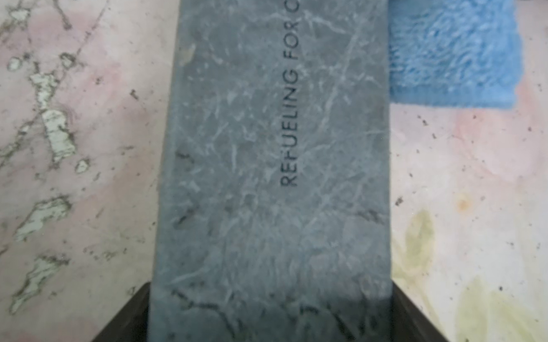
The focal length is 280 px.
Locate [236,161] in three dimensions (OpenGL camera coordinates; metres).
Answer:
(-0.010, 0.003, -0.075)

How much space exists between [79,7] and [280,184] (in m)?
0.10

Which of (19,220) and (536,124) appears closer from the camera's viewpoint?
(19,220)

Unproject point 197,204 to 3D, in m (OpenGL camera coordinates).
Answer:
(-0.020, -0.008, -0.072)

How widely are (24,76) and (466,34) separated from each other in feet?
0.48

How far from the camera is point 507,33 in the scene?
0.275 feet

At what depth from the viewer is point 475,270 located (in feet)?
0.43

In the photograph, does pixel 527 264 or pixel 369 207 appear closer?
pixel 369 207

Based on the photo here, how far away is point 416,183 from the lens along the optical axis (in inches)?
4.96

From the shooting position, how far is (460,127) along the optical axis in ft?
0.43

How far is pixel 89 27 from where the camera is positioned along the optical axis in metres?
0.10

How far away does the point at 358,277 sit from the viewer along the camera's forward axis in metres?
0.08

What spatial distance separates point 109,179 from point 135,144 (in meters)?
0.01

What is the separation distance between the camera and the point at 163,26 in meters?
0.10

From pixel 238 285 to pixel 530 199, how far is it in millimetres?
148

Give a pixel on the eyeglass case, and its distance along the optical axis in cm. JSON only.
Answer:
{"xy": [274, 154], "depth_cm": 7.7}

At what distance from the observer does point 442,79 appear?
0.285 ft

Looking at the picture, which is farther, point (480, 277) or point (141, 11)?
point (480, 277)

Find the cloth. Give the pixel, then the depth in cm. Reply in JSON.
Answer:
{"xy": [452, 37], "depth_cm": 8.4}
